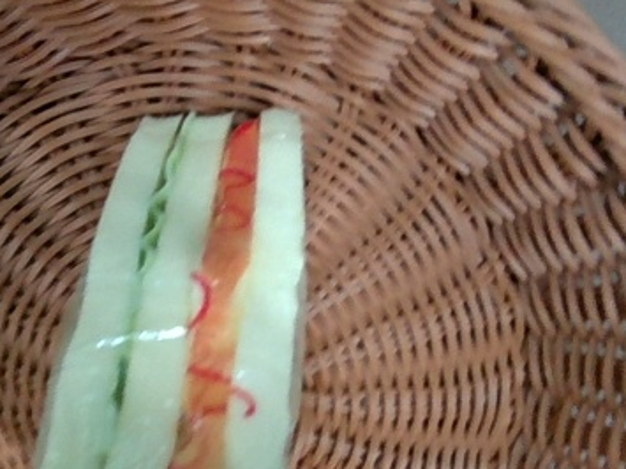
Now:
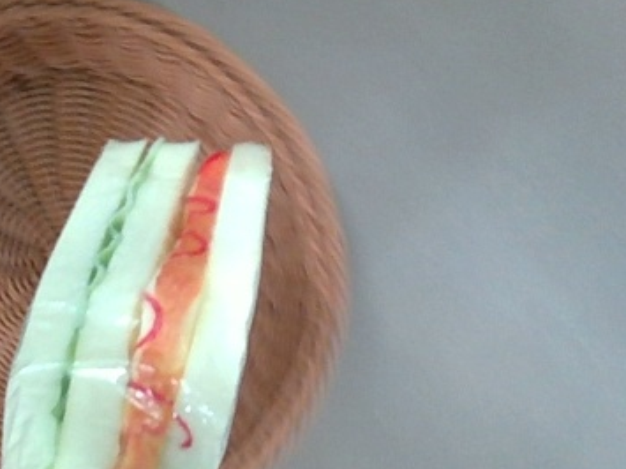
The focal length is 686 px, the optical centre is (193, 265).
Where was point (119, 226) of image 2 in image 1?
moved
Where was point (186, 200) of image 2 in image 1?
moved
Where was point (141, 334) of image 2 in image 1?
moved
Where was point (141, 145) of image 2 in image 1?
moved
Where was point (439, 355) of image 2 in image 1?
out of view
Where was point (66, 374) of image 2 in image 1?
moved
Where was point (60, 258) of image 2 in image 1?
moved
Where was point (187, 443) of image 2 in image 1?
moved
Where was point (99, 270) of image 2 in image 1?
moved
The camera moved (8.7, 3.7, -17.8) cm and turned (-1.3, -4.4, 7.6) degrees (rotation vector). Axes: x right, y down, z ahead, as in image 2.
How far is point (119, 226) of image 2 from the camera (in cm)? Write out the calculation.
Same point in image 1: it moved, so can't triangulate
Depth ≈ 16.6 cm
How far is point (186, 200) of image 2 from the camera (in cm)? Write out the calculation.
Same point in image 1: it moved, so can't triangulate
Depth ≈ 17.2 cm
